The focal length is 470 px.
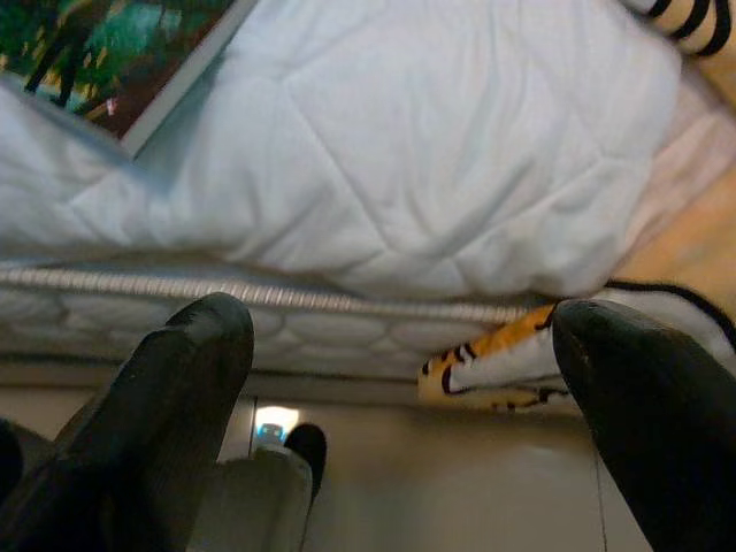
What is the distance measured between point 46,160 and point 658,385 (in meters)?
0.23

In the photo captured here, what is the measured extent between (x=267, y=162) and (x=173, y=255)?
6.6cm

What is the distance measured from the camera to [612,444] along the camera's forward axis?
0.08 m

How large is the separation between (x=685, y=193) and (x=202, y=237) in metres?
0.24

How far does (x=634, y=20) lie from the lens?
24.1 cm

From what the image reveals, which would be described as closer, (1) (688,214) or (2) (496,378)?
(1) (688,214)

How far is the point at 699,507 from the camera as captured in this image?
6.3cm

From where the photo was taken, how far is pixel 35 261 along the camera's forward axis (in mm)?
227

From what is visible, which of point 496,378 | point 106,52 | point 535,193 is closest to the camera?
point 106,52

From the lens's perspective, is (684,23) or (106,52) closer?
(106,52)

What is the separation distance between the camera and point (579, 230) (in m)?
0.23

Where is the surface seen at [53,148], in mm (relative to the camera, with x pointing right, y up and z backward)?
(-134, 52, -197)

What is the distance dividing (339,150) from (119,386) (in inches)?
6.41

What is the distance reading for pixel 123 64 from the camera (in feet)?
0.61

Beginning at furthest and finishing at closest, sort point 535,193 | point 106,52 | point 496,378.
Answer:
point 496,378, point 535,193, point 106,52

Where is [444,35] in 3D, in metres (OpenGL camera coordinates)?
(0.036, 0.112, -0.221)

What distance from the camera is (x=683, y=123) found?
0.23 m

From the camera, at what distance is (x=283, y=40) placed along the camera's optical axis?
0.21 meters

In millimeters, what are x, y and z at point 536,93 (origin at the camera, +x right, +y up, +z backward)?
(81, 85, -223)

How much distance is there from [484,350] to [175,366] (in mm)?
263

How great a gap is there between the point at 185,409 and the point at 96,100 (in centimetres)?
16.2

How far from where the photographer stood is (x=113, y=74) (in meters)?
0.18
